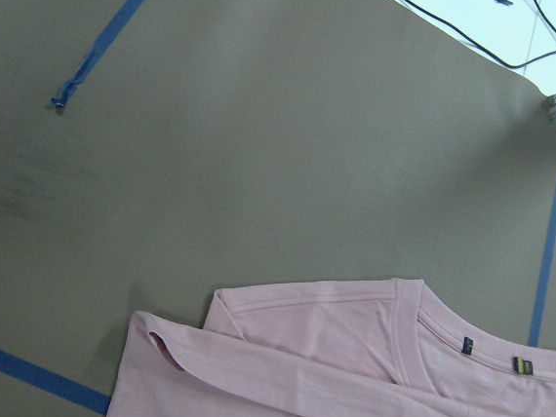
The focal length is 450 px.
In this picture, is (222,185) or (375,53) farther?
(375,53)

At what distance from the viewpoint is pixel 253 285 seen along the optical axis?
0.304 m

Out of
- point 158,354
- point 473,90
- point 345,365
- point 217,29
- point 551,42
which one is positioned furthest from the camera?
point 551,42

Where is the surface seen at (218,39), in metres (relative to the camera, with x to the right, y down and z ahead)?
(-0.046, -0.131, 0.354)

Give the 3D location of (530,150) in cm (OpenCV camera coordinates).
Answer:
(23.6, -5.4, 42.2)

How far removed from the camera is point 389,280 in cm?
33.5

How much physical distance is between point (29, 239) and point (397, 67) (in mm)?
320

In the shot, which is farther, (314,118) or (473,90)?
(473,90)

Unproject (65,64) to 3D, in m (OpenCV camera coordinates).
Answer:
(-0.144, -0.098, 0.310)

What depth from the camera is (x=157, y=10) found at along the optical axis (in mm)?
345

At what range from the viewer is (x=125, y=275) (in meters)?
0.281

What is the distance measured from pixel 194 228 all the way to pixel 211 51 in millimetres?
141

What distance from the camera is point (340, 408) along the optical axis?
0.964 feet

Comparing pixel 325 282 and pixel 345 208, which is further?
pixel 345 208

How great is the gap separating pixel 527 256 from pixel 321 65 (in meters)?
0.238

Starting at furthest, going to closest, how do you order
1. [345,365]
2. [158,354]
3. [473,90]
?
[473,90]
[345,365]
[158,354]

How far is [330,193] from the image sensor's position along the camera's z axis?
1.127ft

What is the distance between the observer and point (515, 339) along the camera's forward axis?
35.5 centimetres

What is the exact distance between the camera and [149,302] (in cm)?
28.1

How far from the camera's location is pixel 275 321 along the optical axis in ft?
0.985

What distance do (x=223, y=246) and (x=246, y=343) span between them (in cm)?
6.5

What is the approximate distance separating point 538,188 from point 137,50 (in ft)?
1.189

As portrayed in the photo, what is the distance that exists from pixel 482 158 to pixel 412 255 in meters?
0.124
